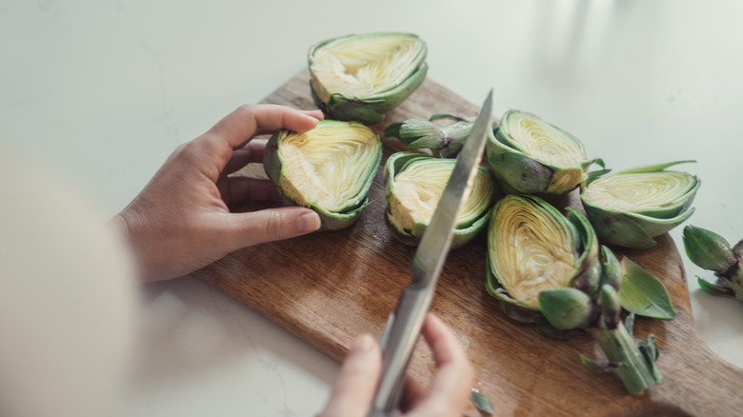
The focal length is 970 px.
Estimate how far from the lens the artichoke heart at <537, 254> is. 59.2 centimeters
Figure out the length of the pale green artichoke flesh at <639, 204>. 7.2 centimeters
Hey, how wide's the artichoke heart at <537, 254>? 7.0 centimeters
